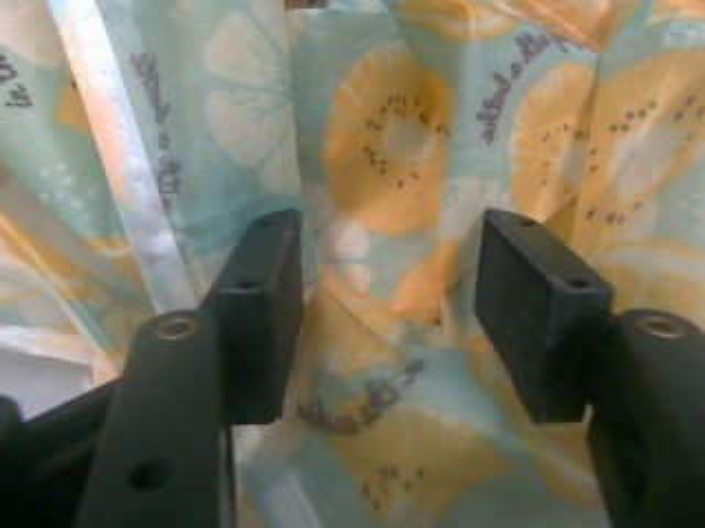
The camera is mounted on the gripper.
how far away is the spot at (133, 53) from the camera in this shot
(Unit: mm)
approx. 78 millimetres
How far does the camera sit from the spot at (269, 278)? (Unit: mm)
approx. 78 millimetres
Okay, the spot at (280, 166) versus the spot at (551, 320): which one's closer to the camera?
the spot at (551, 320)
